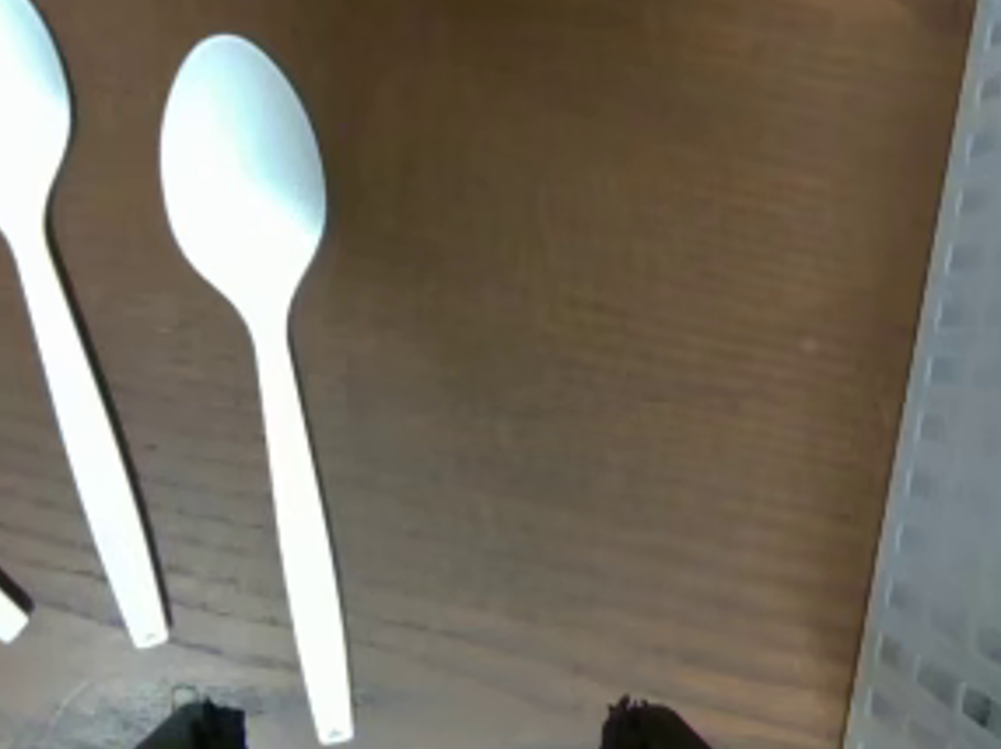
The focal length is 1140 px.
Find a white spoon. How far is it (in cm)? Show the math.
Pixel: (243, 173)
Endpoints: (218, 36), (336, 741)
Size in pixels = √((336 - 218)² + (741 - 36)²) = 715 px
Real size ≈ 17.1 cm
Distance = focal length × real size / size in pixels = 1140 × 17.1 / 715 = 27.3 cm
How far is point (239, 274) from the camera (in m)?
0.270
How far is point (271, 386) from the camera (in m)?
0.273
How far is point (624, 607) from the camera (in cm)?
28.1
